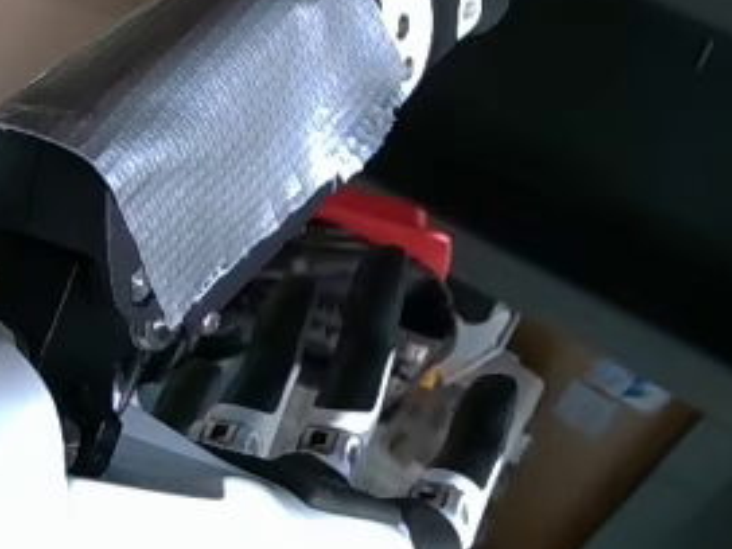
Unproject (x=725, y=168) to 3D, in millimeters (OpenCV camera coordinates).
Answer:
(917, -278, 2765)

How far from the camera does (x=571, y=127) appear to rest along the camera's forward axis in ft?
9.59

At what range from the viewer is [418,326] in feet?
4.94

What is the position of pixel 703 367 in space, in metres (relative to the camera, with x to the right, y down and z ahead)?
(0.947, 0.254, 3.098)

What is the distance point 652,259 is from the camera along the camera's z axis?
3.10 meters

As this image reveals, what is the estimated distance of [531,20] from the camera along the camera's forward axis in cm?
274.3

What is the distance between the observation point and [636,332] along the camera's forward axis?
3135 mm

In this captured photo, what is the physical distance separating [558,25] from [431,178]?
0.71 meters

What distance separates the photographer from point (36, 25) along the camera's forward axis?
35.8cm

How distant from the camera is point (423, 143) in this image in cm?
321.4

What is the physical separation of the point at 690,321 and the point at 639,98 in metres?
0.69

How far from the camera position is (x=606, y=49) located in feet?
8.86

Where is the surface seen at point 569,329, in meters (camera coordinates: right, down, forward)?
(0.606, 0.158, 3.275)

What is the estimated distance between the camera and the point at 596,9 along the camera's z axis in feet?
8.63
